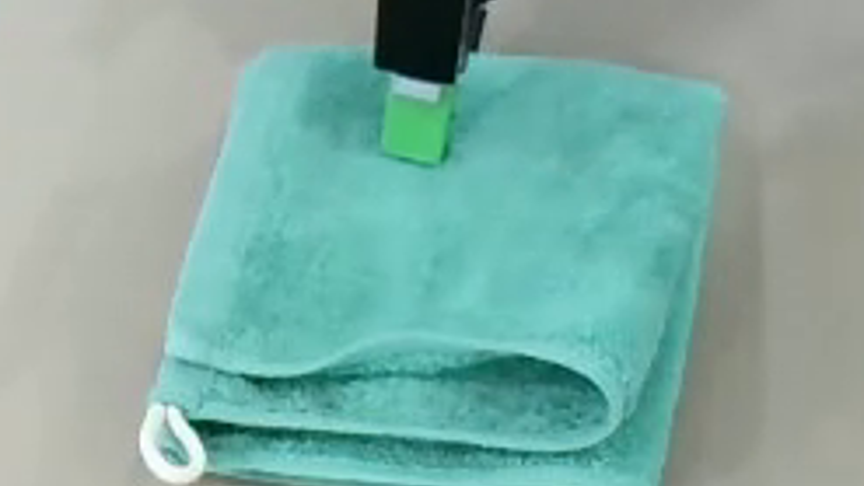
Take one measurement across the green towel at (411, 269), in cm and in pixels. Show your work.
Real size ≈ 17.4 cm
Edge pixels: (193, 240), (695, 308)
Apparent size = √((695 − 193)² + (308 − 240)²) = 507 px
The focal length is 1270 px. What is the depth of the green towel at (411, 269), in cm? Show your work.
Depth = focal length × real size / apparent size = 1270 × 17.4 / 507 = 43.6 cm
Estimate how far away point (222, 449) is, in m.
0.407
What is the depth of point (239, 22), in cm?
52.1
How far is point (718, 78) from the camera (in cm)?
48.1
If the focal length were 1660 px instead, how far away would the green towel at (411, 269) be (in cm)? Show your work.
Depth = focal length × real size / apparent size = 1660 × 17.4 / 507 = 57.0 cm
